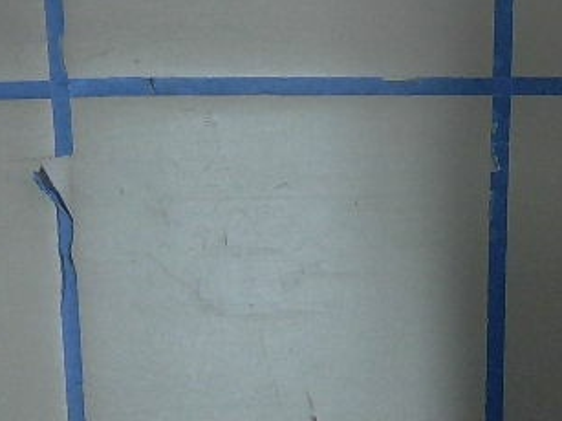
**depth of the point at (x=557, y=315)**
18.3 in

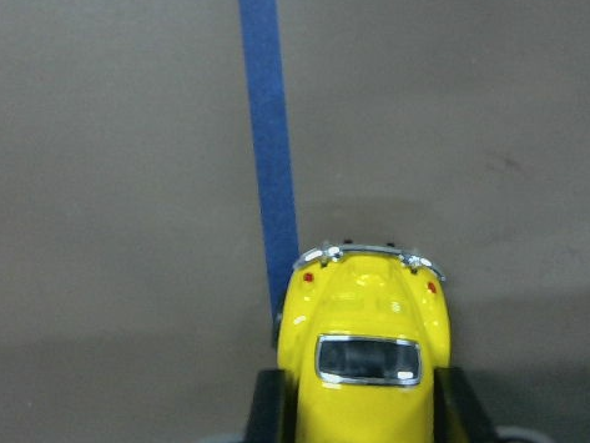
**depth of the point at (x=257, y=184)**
6.6 in

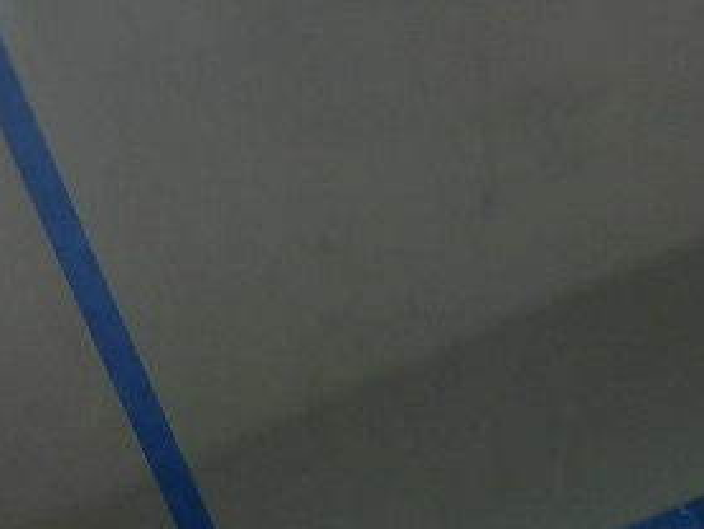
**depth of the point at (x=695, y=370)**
13.2 in

